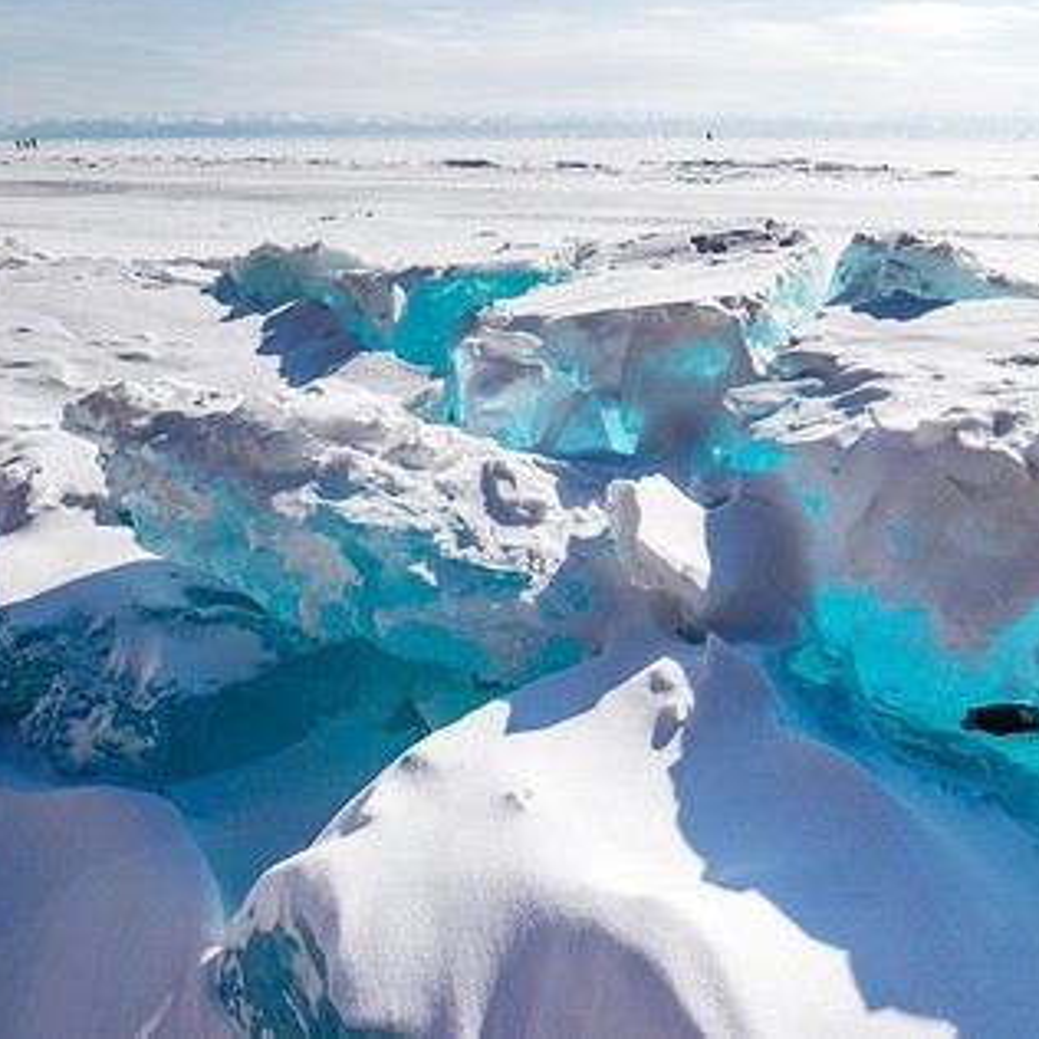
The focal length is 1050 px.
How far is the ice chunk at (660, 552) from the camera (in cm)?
266.8
